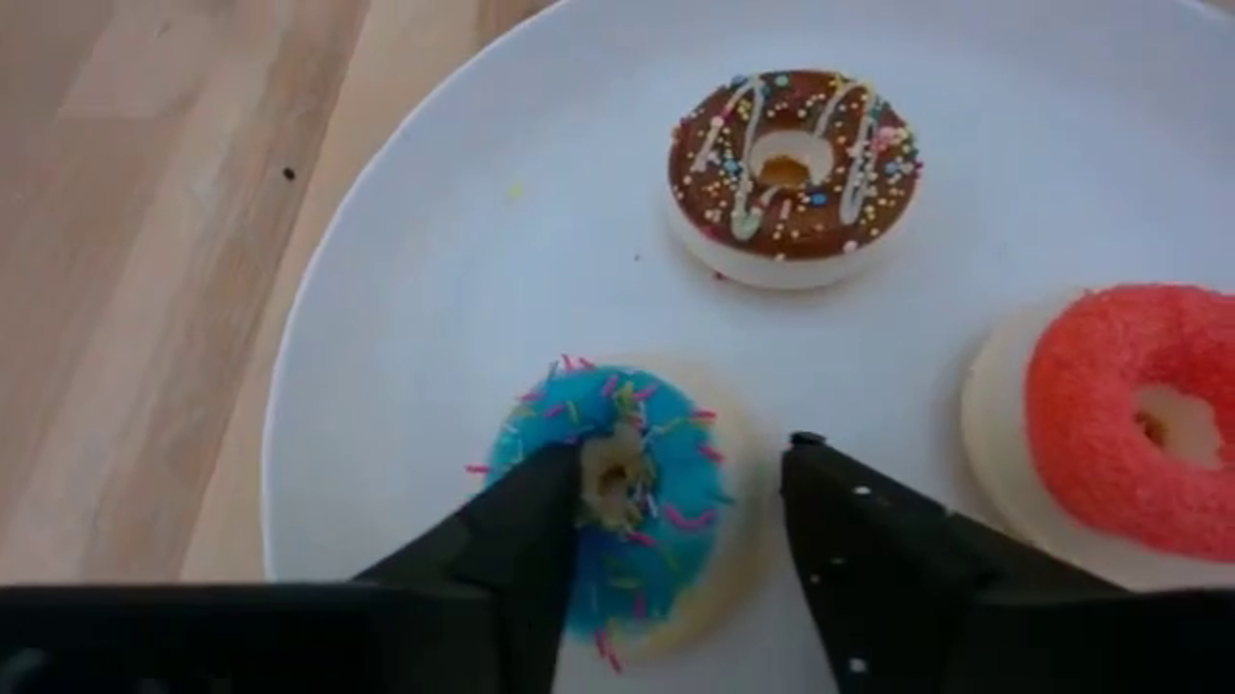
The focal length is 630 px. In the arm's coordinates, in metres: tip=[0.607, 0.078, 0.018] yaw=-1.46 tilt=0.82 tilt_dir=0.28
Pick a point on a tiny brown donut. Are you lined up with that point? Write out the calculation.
Tiny brown donut: pixel (795, 166)
Going straight down, the gripper lands at: (681, 456)
Offset right in the image ~ 0.023 m
Offset up in the image ~ 0.045 m
Image right, in the arm's axes = (cos(yaw), sin(yaw)) = (cos(-1.46), sin(-1.46)) = (0.111, -0.994)
Image up, in the arm's axes = (-sin(yaw), cos(yaw)) = (0.994, 0.111)
Move = offset right * image right + offset up * image up = 0.023 * (0.111, -0.994) + 0.045 * (0.994, 0.111) = (0.047, -0.018) m
New position = tip + move = (0.607, 0.078) + (0.047, -0.018) = (0.654, 0.060) m
Length of the move = sqrt(0.047**2 + (-0.018)**2) = 0.050 m
Lined up (within 0.02 m)? 0.050 >= 0.02, so no
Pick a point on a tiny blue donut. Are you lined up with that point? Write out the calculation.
Tiny blue donut: pixel (653, 504)
Going straight down, the gripper lands at: (681, 456)
Offset right in the image ~ -0.003 m
Offset up in the image ~ -0.011 m
Image right, in the arm's axes = (cos(yaw), sin(yaw)) = (cos(-1.46), sin(-1.46)) = (0.111, -0.994)
Image up, in the arm's axes = (-sin(yaw), cos(yaw)) = (0.994, 0.111)
Move = offset right * image right + offset up * image up = -0.003 * (0.111, -0.994) + (-0.011) * (0.994, 0.111) = (-0.011, 0.002) m
New position = tip + move = (0.607, 0.078) + (-0.011, 0.002) = (0.596, 0.080) m
Length of the move = sqrt((-0.011)**2 + 0.002**2) = 0.011 m
Lined up (within 0.02 m)? 0.011 < 0.02, so yes
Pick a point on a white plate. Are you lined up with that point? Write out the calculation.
White plate: pixel (1062, 95)
Going straight down, the gripper lands at: (681, 456)
Offset right in the image ~ 0.072 m
Offset up in the image ~ 0.059 m
Image right, in the arm's axes = (cos(yaw), sin(yaw)) = (cos(-1.46), sin(-1.46)) = (0.111, -0.994)
Image up, in the arm's axes = (-sin(yaw), cos(yaw)) = (0.994, 0.111)
Move = offset right * image right + offset up * image up = 0.072 * (0.111, -0.994) + 0.059 * (0.994, 0.111) = (0.067, -0.065) m
New position = tip + move = (0.607, 0.078) + (0.067, -0.065) = (0.674, 0.013) m
Length of the move = sqrt(0.067**2 + (-0.065)**2) = 0.093 m
Lined up (within 0.02 m)? 0.093 >= 0.02, so no
